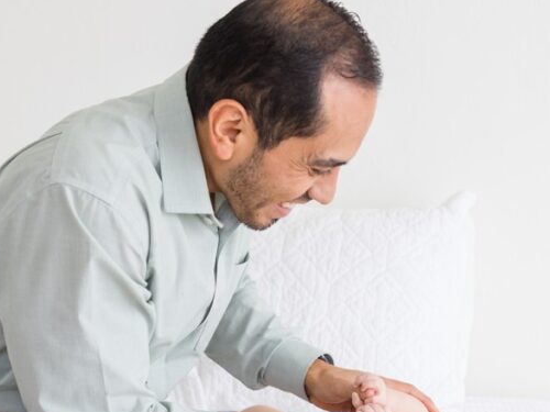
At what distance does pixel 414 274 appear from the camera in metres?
1.95

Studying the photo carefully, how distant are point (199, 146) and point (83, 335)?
305mm

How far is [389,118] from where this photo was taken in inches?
84.6

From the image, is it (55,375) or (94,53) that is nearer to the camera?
(55,375)

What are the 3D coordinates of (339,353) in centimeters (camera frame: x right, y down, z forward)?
(12, 28, 191)

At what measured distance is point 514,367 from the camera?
2.19 metres

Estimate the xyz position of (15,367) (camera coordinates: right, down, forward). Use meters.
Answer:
(-0.30, 0.19, 1.20)

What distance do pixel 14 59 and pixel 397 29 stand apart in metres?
0.81

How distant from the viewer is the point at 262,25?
125cm

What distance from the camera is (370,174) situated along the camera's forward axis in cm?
217

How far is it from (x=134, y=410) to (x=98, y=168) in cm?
29

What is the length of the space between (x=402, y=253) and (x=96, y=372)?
2.99 ft

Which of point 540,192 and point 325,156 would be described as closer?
point 325,156

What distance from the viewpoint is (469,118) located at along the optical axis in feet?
7.03

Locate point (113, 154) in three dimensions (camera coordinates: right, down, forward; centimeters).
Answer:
(-20, -6, 125)

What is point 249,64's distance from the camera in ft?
4.13

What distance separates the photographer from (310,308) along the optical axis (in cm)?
193

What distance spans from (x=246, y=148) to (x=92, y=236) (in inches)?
9.2

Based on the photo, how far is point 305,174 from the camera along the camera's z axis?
1303mm

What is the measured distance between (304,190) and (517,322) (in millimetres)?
1012
